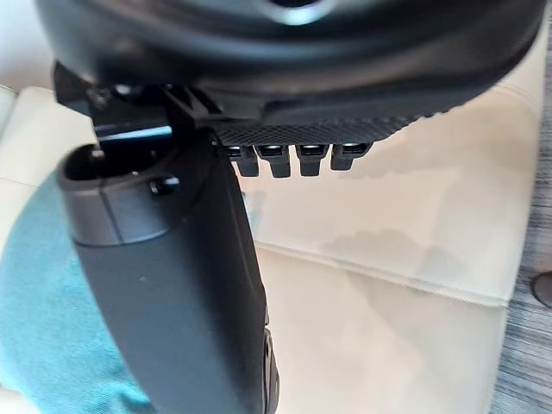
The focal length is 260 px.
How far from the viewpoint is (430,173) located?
0.24 meters

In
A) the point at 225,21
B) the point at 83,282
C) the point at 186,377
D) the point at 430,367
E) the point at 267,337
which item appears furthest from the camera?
the point at 83,282

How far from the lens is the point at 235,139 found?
79 mm

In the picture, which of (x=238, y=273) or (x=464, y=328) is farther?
(x=464, y=328)

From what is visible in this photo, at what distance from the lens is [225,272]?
6.1cm

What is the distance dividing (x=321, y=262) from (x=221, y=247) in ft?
0.75

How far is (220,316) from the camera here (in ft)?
0.20

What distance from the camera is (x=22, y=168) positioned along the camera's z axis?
51.2 centimetres

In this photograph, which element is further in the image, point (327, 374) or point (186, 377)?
point (327, 374)

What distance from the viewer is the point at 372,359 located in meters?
0.23

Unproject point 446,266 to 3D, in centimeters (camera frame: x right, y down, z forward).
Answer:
(14.4, 4.8, 22.7)

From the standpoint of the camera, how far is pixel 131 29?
4.2 cm

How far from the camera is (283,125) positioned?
0.07m

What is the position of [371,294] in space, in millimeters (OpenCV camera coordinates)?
(83, 77, 241)

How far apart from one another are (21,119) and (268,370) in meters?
0.73

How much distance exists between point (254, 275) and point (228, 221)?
2.2cm

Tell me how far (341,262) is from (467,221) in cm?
12.0

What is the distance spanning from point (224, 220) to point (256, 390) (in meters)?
0.05

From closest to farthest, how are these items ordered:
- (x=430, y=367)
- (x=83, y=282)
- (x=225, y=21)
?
(x=225, y=21) → (x=430, y=367) → (x=83, y=282)

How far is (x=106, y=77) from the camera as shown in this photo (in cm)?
4.9

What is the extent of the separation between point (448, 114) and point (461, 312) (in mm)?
181

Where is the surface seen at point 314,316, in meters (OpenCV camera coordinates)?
(0.033, 0.107, 0.263)

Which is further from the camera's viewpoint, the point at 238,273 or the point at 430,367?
the point at 430,367
